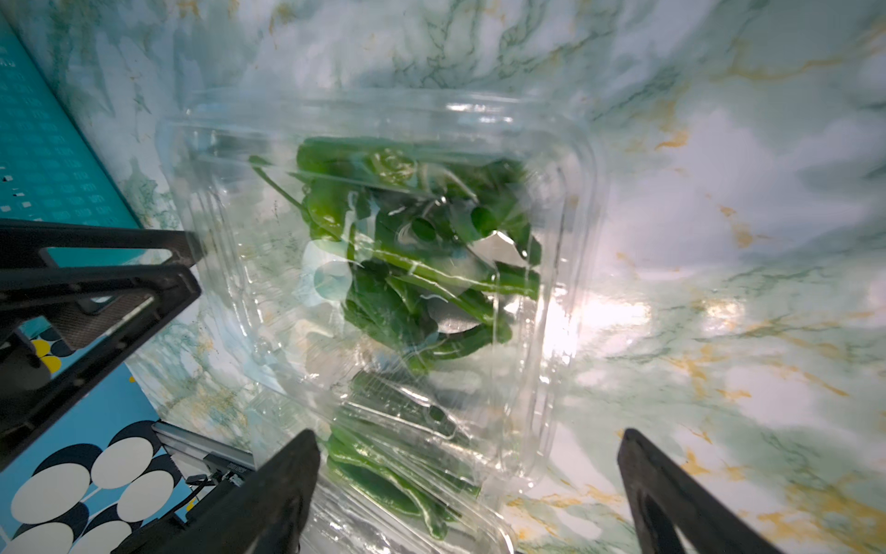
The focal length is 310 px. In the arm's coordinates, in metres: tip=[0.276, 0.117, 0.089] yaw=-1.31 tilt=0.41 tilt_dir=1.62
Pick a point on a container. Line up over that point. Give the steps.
Container: pixel (383, 287)
Going straight down, the gripper lands at: (517, 323)
Error right in the picture ≈ -0.071 m
Error up in the picture ≈ 0.012 m
Picture right, in the arm's axes = (cos(yaw), sin(yaw)) = (cos(-1.31), sin(-1.31)) = (0.258, -0.966)
Picture up, in the arm's axes = (-sin(yaw), cos(yaw)) = (0.966, 0.258)
Move = error right · picture right + error up · picture up = -0.071 · (0.258, -0.966) + 0.012 · (0.966, 0.258) = (-0.007, 0.072) m
Goal = tip + move = (0.276, 0.117) + (-0.007, 0.072) = (0.269, 0.189) m
Distance to move = √((-0.007)² + 0.072²) = 0.072 m
Lined up already (within 0.02 m)? 0.072 ≥ 0.02, so no
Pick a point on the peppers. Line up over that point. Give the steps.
Peppers: pixel (407, 249)
Going straight down, the gripper lands at: (517, 323)
Error right in the picture ≈ -0.053 m
Error up in the picture ≈ 0.036 m
Picture right, in the arm's axes = (cos(yaw), sin(yaw)) = (cos(-1.31), sin(-1.31)) = (0.258, -0.966)
Picture up, in the arm's axes = (-sin(yaw), cos(yaw)) = (0.966, 0.258)
Move = error right · picture right + error up · picture up = -0.053 · (0.258, -0.966) + 0.036 · (0.966, 0.258) = (0.021, 0.060) m
Goal = tip + move = (0.276, 0.117) + (0.021, 0.060) = (0.297, 0.177) m
Distance to move = √(0.021² + 0.060²) = 0.064 m
Lined up already (within 0.02 m)? 0.064 ≥ 0.02, so no
